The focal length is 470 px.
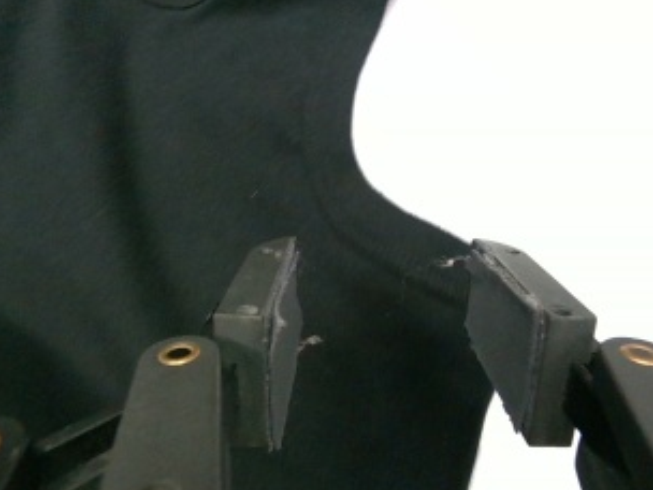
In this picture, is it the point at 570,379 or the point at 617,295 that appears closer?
the point at 570,379

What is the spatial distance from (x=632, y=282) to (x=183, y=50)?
197 millimetres

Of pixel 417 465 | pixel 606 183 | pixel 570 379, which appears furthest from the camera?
pixel 606 183

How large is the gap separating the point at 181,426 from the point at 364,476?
0.280 ft

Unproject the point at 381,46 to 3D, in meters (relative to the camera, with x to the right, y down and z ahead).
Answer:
(0.024, -0.086, 0.202)

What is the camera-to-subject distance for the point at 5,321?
0.15 m

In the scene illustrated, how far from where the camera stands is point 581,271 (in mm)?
158

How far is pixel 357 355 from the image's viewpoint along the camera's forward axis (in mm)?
141

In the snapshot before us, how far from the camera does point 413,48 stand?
202mm

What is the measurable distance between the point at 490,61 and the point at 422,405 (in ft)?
0.48

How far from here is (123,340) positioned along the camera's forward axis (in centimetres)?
14.9

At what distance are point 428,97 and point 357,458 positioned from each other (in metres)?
0.14

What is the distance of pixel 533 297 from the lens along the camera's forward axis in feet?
0.24

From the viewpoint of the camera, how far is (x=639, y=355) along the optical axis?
0.213 feet

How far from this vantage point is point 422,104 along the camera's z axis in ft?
0.62

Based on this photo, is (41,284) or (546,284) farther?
(41,284)

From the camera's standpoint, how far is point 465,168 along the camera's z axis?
6.94 inches

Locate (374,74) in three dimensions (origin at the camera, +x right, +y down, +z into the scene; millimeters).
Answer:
(20, -72, 195)

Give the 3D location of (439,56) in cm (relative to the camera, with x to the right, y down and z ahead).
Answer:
(4.9, -8.1, 19.9)

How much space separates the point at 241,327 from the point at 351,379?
75 mm

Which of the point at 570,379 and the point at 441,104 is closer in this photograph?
the point at 570,379

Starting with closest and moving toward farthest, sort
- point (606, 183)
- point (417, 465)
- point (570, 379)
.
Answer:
point (570, 379), point (417, 465), point (606, 183)

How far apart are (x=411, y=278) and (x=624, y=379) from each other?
0.09 metres
